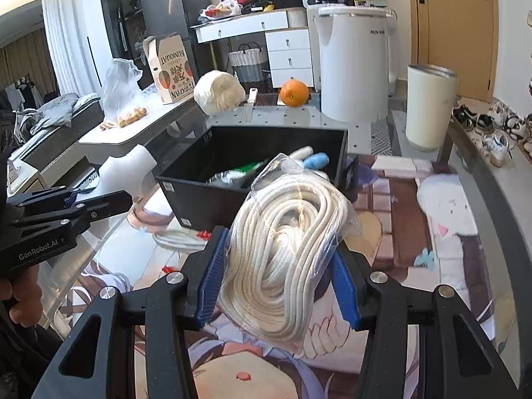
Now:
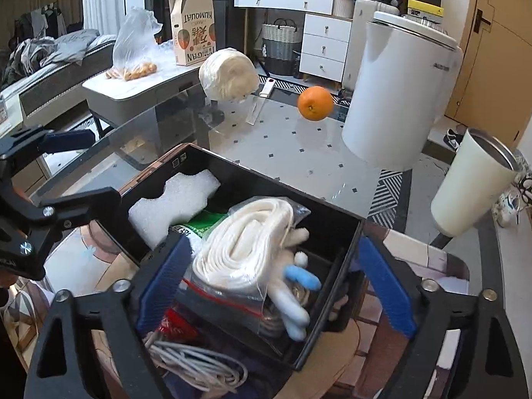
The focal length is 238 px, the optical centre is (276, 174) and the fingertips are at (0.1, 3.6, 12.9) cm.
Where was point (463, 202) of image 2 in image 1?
[425, 117]
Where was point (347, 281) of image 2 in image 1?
[348, 173]
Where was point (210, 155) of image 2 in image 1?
[232, 128]
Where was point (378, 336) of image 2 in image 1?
[395, 218]
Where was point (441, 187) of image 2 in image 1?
[407, 117]
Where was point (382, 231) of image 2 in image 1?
[372, 158]
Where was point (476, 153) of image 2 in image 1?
[418, 77]
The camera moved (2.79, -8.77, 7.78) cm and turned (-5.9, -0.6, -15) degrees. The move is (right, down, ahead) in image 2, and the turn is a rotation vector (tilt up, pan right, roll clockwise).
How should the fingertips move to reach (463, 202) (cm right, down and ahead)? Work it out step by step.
Same point in image 1: (425, 117)
Lens distortion: too large to triangulate
Depth by eye ≈ 21.3 cm
Right of the camera ≈ 22.0 cm
Down from the camera ≈ 3.3 cm
Offset = (right, down, depth) − fingertips = (22.0, 3.3, 21.3) − (0.1, 3.6, 12.9) = (21.9, -0.3, 8.4) cm
Would closing now pinch that exact spot? no
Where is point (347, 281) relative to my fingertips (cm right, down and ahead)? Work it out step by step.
Same point in image 1: (348, 173)
Lens distortion: too large to triangulate
Depth by eye ≈ 15.3 cm
Right of the camera ≈ 5.1 cm
Down from the camera ≈ 7.7 cm
Offset = (right, down, depth) − fingertips = (5.1, 7.7, 15.3) − (0.1, 3.6, 12.9) = (5.0, 4.1, 2.4) cm
Would closing now pinch that exact spot? no
